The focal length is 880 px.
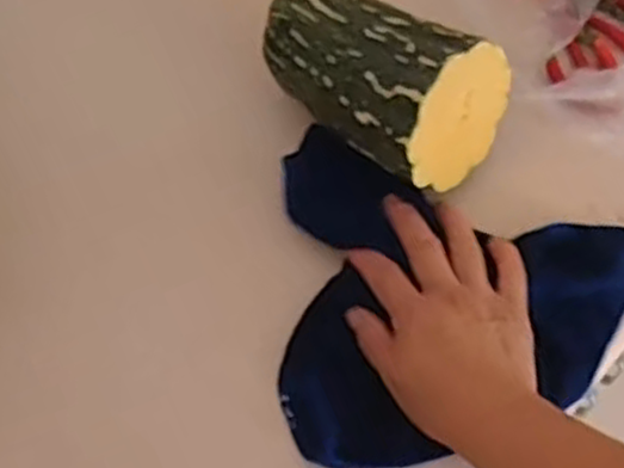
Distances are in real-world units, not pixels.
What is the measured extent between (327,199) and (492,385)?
156mm

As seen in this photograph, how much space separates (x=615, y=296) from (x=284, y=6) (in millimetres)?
260

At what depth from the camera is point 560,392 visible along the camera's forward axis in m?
0.49

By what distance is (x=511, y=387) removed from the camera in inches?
17.86

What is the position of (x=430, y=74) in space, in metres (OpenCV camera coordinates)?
(0.064, -0.086, 0.485)

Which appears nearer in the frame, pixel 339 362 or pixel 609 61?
pixel 339 362

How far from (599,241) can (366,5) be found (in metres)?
0.20

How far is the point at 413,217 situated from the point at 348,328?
0.08m

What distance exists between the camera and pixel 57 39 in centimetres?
67.0

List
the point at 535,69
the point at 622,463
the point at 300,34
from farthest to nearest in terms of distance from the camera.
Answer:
the point at 535,69 > the point at 300,34 > the point at 622,463

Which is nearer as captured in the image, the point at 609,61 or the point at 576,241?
the point at 576,241

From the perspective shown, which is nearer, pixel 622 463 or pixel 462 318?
pixel 622 463

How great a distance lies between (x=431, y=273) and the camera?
1.662ft

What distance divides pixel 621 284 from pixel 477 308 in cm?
9.1

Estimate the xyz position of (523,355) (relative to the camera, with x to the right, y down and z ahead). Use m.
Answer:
(0.119, 0.068, 0.488)

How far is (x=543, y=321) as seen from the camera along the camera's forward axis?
497 mm

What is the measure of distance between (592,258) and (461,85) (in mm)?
124

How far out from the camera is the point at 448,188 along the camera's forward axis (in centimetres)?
53.2

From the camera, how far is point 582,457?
406mm

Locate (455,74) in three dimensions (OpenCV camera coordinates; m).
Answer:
(0.079, -0.087, 0.488)

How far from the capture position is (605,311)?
0.51 metres

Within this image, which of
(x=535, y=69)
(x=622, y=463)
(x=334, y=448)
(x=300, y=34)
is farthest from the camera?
(x=535, y=69)

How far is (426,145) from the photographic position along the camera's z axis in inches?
19.47
